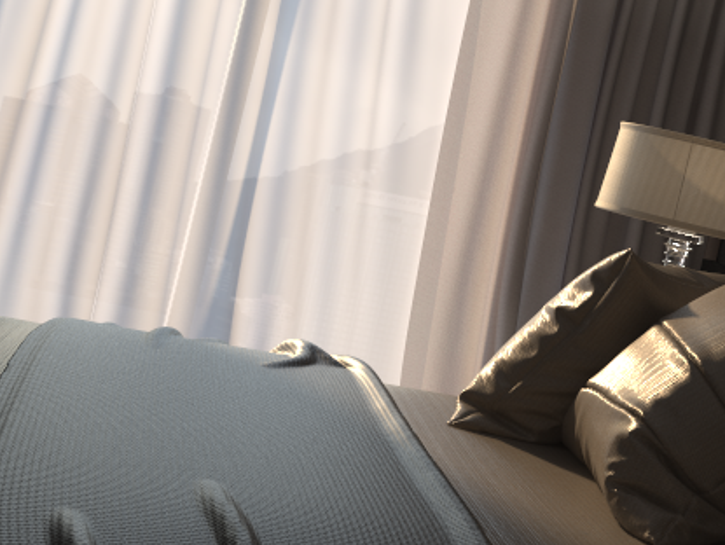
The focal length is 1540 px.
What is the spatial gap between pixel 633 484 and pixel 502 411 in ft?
1.78

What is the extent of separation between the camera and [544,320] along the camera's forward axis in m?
2.69

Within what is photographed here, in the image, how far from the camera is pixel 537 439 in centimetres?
268

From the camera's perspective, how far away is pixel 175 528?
5.73 ft

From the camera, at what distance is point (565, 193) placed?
489cm

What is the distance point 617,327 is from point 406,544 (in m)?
0.85

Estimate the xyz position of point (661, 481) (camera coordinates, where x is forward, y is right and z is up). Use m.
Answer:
(2.17, 0.42, -0.30)

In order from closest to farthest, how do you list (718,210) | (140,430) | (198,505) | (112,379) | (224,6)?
(198,505), (140,430), (112,379), (718,210), (224,6)

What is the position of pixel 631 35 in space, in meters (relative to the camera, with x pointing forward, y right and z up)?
(4.95, 0.88, 0.77)

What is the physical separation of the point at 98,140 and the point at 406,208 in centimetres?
95

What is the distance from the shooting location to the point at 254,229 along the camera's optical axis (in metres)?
4.78

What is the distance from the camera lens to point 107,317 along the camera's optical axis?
472 centimetres

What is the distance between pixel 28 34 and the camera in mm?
4439

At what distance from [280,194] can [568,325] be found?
2223 millimetres

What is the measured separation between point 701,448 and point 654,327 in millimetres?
303

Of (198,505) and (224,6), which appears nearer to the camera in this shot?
(198,505)

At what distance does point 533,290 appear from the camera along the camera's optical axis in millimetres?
4911

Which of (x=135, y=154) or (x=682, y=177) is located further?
(x=135, y=154)

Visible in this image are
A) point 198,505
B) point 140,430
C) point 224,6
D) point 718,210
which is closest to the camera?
point 198,505

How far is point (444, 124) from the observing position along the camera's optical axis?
15.9ft

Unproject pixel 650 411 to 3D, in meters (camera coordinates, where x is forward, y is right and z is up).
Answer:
(2.21, 0.41, -0.20)

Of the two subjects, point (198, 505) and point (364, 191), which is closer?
point (198, 505)

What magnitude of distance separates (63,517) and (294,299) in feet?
10.1
